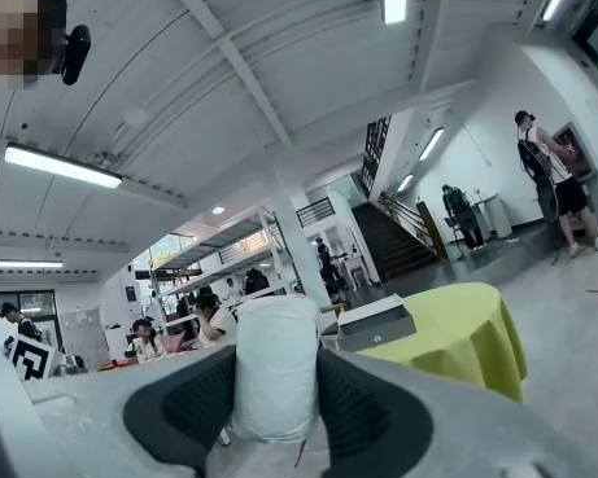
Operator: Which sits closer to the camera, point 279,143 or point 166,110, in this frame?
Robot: Point 166,110.
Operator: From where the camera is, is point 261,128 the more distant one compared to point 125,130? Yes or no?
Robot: Yes.
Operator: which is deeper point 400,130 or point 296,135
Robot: Point 400,130.
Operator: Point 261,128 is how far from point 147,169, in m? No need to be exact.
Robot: Around 1.5 m.
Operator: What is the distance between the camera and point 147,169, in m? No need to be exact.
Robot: Around 2.0 m.
